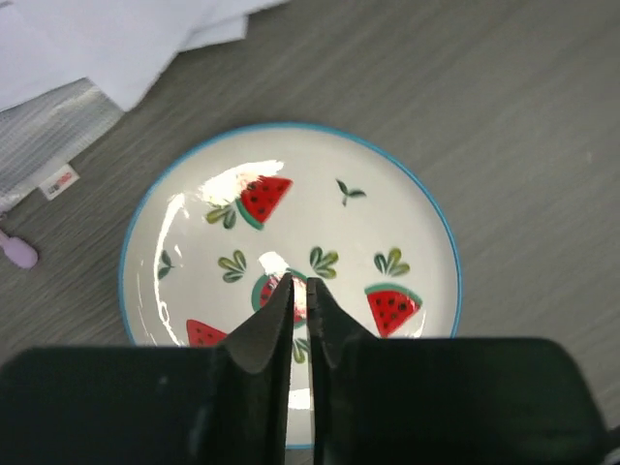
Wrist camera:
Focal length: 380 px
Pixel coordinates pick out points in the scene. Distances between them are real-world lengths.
Euclidean distance the spot at pixel <392, 38> to the spot at pixel <189, 292>	195 mm
the spot at pixel <183, 50> observed depth	199 mm
depth of the spot at pixel <428, 151>	228 mm
range the spot at pixel <195, 40> to the spot at pixel <183, 50>	8 mm
the spot at pixel <361, 154>–the spot at pixel <554, 291> distance	156 mm
depth to the spot at pixel <189, 292>	241 mm
